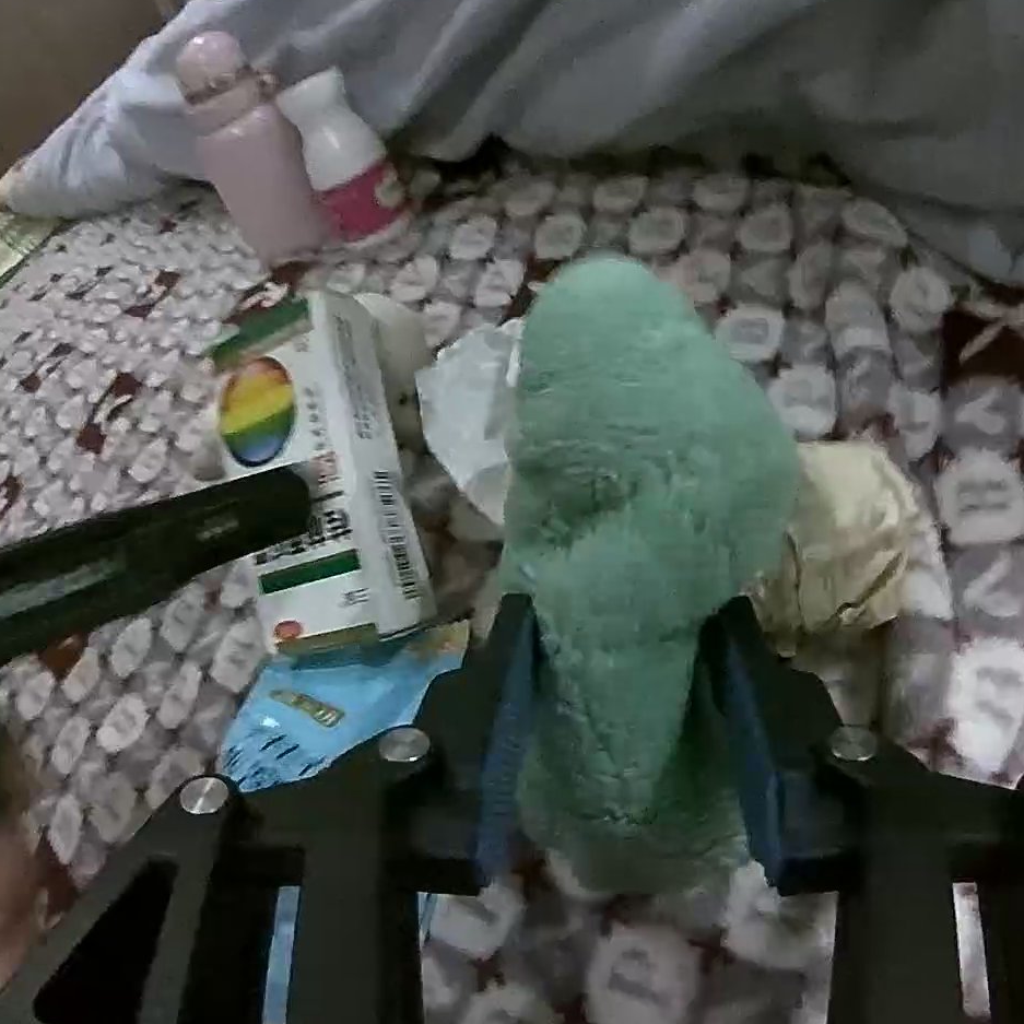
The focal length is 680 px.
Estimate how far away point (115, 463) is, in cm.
31.1
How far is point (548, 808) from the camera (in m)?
0.120
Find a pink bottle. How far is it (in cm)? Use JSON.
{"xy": [251, 151], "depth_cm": 35.0}
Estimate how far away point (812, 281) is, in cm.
22.9
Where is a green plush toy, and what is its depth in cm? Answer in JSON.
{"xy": [651, 461], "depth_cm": 11.6}
